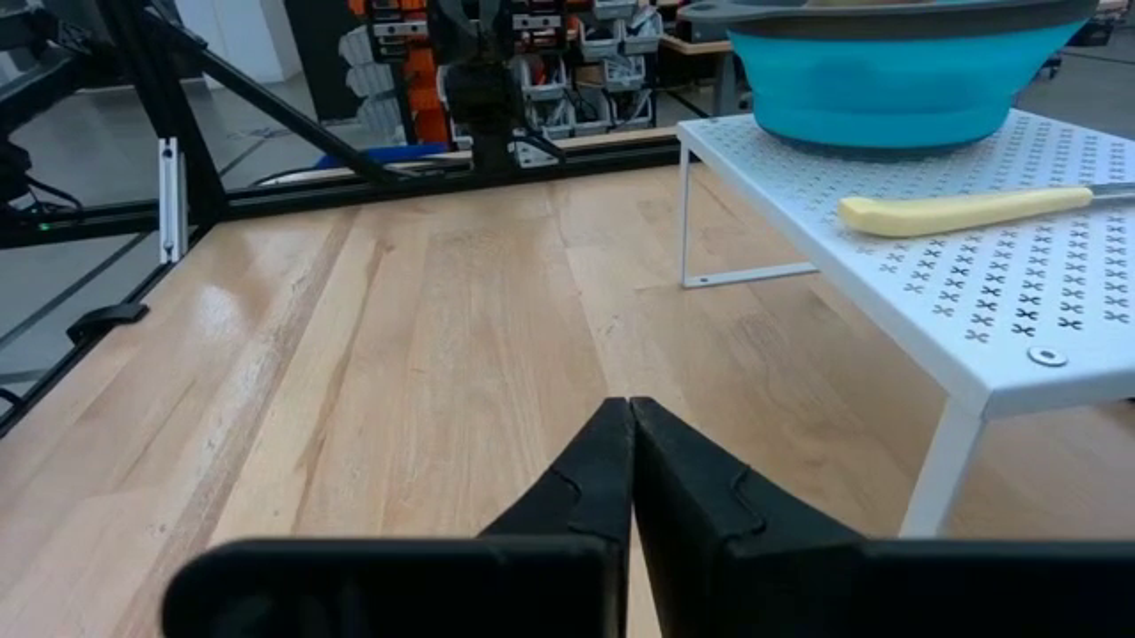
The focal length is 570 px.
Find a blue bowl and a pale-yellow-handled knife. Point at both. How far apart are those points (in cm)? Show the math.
Blue bowl: pixel (900, 77), depth ≈ 25.8 cm
Pale-yellow-handled knife: pixel (892, 218), depth ≈ 23.4 cm
Difference in the image plane ≈ 7.1 cm
Depth difference = 25.8 − 23.4 = 2.4 cm
Straight-line distance = √(difference in the image plane² + depth difference²) = √(7.1² + 2.4²) = 7.5 cm
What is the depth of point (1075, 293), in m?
0.199
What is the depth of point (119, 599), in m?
0.282
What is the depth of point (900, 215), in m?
0.234
